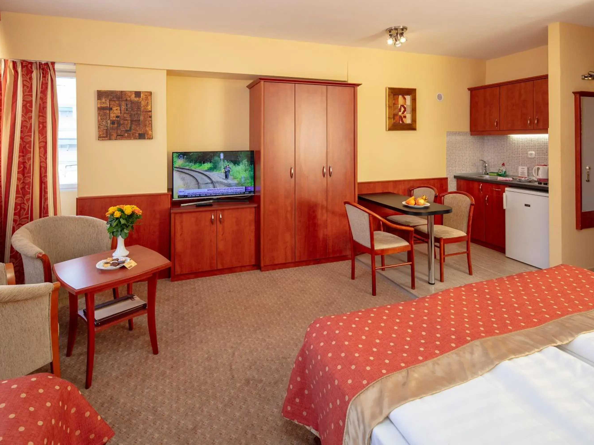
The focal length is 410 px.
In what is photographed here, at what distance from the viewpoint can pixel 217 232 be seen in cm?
434

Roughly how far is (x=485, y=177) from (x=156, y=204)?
4.13 meters

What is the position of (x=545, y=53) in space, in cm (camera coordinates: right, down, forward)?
(295, -201, 493)

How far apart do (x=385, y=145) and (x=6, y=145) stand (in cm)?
409

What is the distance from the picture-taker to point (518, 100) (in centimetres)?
493

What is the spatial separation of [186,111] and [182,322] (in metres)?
2.41

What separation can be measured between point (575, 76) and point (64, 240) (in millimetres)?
4988

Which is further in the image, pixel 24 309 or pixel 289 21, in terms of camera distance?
pixel 289 21

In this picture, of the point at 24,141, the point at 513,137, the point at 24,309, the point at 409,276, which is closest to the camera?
the point at 24,309

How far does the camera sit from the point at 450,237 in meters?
4.14

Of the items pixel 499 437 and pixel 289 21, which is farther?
pixel 289 21

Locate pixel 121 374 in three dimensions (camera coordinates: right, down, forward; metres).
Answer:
(-1.08, 0.93, 2.50)

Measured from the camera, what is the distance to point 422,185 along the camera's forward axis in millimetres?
5495

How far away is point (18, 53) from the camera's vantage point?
3.63m

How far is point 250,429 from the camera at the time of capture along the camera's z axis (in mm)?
2014

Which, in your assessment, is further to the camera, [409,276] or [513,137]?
[513,137]

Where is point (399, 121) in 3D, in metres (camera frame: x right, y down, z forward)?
(1.31, -1.30, 5.30)

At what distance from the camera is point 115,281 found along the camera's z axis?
2.37 meters

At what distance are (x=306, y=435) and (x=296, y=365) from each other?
1.27ft

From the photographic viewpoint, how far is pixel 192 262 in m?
4.26

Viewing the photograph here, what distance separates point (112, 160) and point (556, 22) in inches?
181

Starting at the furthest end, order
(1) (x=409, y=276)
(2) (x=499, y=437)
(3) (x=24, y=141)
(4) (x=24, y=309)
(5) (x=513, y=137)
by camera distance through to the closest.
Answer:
(5) (x=513, y=137) → (1) (x=409, y=276) → (3) (x=24, y=141) → (4) (x=24, y=309) → (2) (x=499, y=437)

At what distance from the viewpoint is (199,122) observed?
15.0ft
